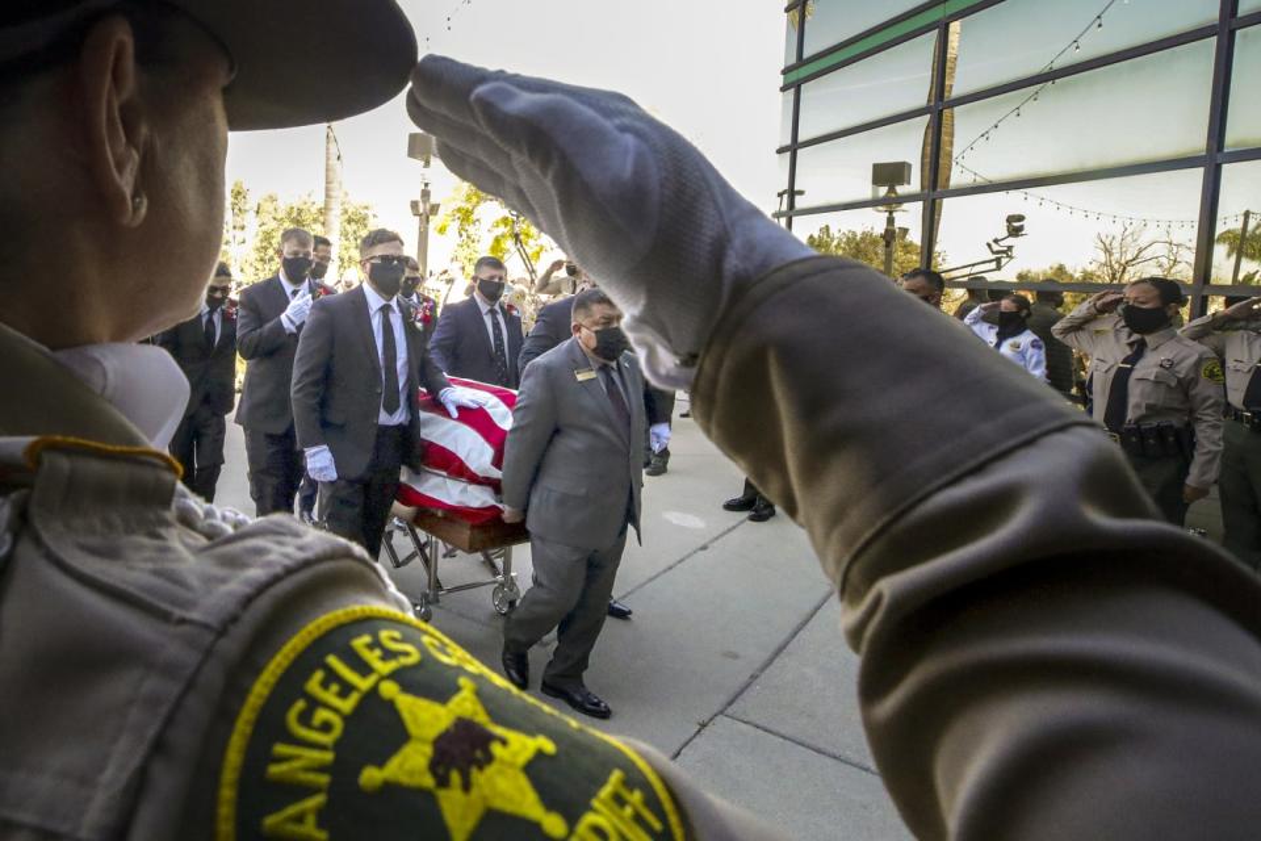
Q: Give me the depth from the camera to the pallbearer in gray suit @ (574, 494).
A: 392 cm
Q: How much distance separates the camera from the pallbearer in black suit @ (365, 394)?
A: 435 cm
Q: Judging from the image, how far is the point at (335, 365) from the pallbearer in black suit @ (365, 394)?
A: 18 cm
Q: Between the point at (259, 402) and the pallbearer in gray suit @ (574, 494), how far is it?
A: 189 cm
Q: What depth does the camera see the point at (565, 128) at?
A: 145 cm
